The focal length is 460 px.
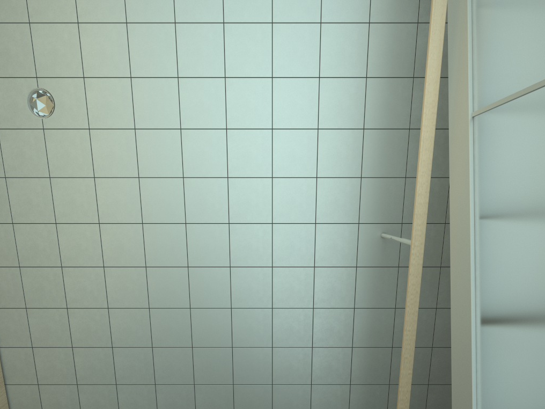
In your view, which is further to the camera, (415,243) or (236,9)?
(236,9)

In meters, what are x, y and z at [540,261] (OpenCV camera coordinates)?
(0.95, 0.19, 1.62)

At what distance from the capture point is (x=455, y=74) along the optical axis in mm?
2608

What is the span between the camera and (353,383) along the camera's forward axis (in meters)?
3.51

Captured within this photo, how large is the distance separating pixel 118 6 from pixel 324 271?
2.24 meters

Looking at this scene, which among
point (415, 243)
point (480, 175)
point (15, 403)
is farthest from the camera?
point (15, 403)

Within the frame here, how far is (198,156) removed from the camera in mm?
3508

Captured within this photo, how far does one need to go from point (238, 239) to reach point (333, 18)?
62.0 inches

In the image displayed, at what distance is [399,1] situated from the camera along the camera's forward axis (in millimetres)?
3510

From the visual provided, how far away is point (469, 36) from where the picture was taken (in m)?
2.49

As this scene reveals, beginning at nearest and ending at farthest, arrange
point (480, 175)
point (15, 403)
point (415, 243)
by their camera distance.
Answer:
point (480, 175), point (415, 243), point (15, 403)

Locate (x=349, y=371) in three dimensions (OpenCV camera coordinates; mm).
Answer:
(631, 1315, 3506)

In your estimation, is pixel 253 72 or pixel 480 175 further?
pixel 253 72

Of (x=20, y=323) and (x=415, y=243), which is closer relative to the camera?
(x=415, y=243)

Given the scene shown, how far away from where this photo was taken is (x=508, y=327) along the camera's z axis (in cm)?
176

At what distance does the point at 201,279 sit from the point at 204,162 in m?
0.84

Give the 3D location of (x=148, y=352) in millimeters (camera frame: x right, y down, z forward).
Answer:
(-1005, 1157, 3506)

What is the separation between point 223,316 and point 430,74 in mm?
2101

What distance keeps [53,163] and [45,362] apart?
1.54 m

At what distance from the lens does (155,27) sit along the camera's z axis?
3510mm

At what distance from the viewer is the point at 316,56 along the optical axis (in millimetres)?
3510

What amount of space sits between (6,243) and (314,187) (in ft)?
7.69

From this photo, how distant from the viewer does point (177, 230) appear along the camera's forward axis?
3.51m
